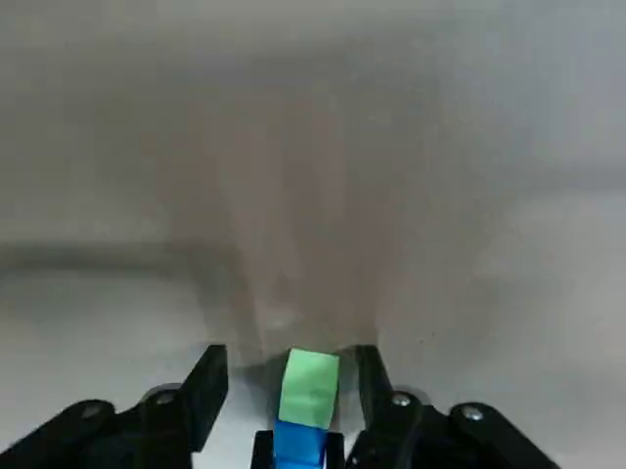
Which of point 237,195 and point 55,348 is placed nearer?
point 237,195

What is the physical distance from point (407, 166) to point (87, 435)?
11.9 centimetres

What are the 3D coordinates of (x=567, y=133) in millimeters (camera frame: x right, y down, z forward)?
(80, -34, 118)

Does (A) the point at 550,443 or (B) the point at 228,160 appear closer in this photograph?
(B) the point at 228,160

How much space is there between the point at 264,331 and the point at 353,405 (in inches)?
2.03

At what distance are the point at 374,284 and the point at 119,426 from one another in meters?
0.092

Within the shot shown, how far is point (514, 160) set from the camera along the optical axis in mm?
122

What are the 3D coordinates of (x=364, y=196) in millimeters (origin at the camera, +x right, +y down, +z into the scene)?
(17, -15, 132)

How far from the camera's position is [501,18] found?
0.109 metres

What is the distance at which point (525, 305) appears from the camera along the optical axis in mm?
142

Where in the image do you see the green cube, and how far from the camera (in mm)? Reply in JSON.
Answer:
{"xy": [311, 386], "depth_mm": 142}

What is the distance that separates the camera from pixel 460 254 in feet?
0.448

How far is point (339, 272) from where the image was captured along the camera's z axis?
0.468 ft

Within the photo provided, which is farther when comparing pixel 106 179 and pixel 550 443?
pixel 550 443

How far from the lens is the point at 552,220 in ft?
0.424

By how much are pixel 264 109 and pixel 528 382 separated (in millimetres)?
148

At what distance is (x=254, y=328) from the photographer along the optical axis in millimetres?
156

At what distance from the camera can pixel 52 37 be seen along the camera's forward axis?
122mm
